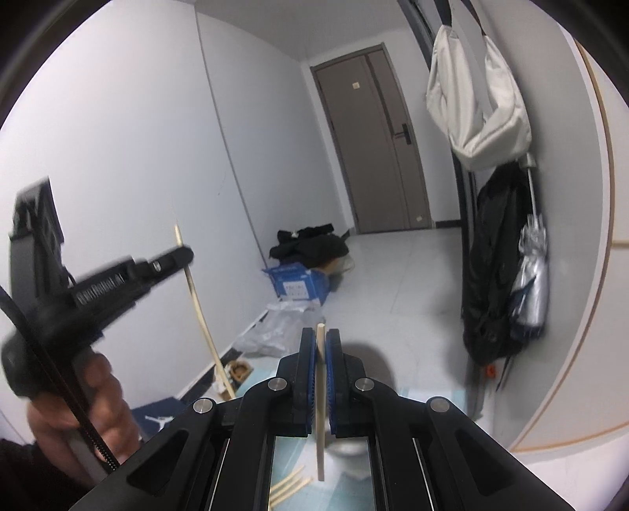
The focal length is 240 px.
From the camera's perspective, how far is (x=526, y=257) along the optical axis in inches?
12.43

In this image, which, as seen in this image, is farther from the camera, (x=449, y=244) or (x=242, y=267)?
(x=449, y=244)

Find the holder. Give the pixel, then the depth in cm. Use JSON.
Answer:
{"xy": [353, 443], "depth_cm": 23.4}

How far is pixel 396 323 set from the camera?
3.926ft

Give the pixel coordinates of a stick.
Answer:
[320,412]

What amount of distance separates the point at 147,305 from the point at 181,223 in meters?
0.418

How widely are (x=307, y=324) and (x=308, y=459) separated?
3.033 feet

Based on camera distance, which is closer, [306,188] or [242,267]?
[242,267]

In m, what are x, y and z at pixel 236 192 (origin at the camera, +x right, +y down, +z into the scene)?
(-0.500, -0.477, 1.323)

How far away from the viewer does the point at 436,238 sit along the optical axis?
6.733ft

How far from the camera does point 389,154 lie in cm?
217.5

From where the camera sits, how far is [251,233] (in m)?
1.428

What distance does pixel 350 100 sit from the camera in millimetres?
2046

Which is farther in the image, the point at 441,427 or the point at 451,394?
the point at 451,394

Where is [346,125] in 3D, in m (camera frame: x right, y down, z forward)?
(0.274, -1.548, 2.204)

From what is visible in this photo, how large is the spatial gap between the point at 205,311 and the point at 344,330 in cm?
73.5

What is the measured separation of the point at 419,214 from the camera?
2328 millimetres

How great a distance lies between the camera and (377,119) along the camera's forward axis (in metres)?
2.037

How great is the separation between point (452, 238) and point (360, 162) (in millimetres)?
1220
